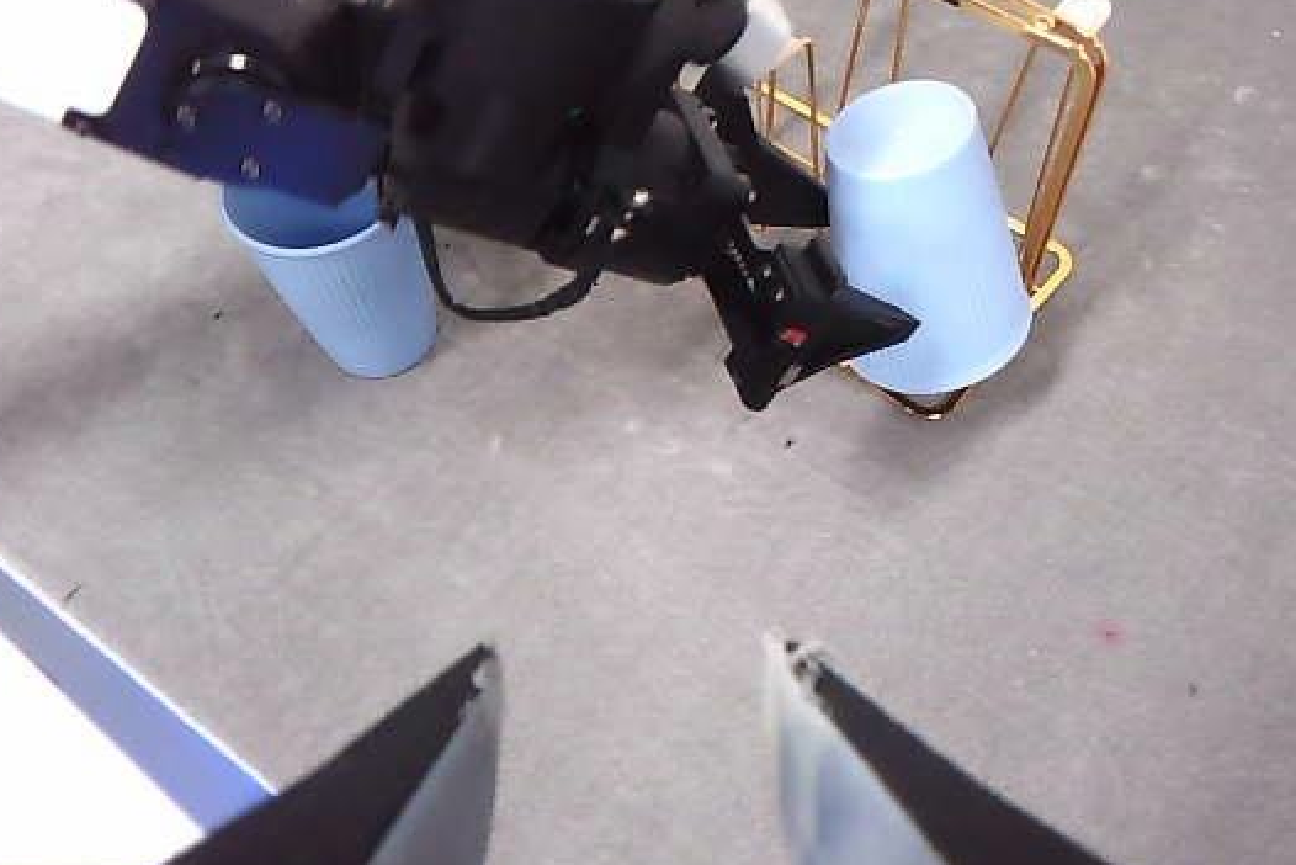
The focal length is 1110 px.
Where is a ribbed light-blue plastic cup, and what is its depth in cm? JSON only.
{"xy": [920, 237], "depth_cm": 41.1}
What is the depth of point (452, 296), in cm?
55.9
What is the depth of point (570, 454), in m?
0.519
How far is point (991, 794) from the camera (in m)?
0.096
